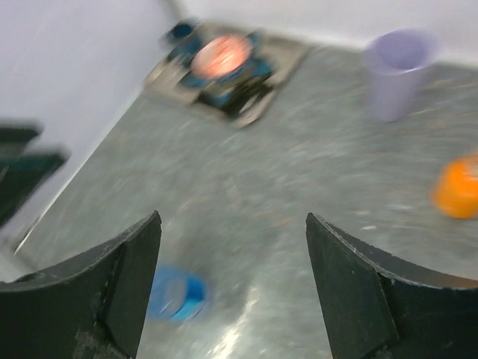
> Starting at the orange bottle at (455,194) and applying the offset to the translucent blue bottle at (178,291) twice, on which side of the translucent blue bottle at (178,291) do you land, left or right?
left
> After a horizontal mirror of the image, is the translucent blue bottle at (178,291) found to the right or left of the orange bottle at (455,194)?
right
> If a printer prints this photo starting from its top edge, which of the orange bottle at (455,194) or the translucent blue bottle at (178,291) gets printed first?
the orange bottle
